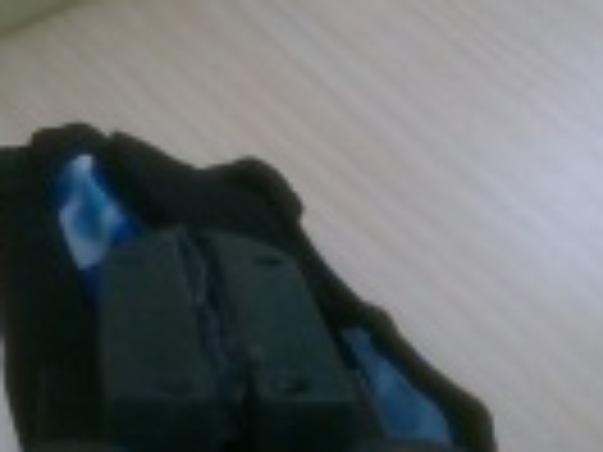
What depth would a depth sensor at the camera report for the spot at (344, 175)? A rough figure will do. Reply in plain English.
Estimated at 12 in.
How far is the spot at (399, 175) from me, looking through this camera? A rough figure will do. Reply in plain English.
The spot at (399, 175) sits about 12 in away.
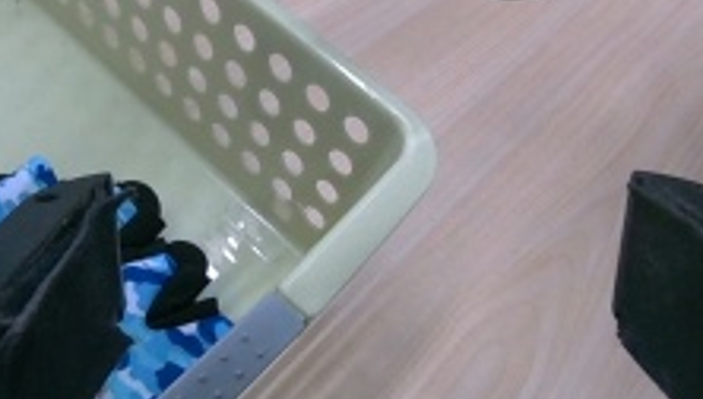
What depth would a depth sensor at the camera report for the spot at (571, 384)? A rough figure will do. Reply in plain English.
Estimated at 10 in.
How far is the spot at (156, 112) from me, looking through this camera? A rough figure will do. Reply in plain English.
The spot at (156, 112) sits about 10 in away.
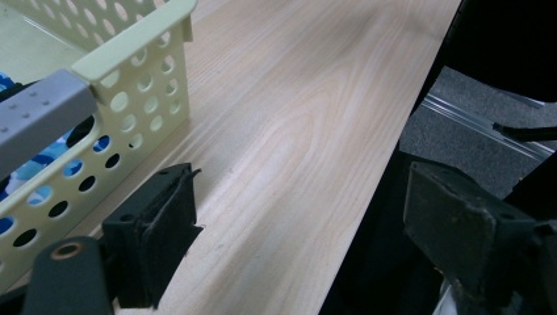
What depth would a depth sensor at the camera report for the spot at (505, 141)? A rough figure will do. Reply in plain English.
Estimated at 46 in.
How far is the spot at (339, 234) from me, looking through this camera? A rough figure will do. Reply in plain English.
The spot at (339, 234) sits about 6 in away.
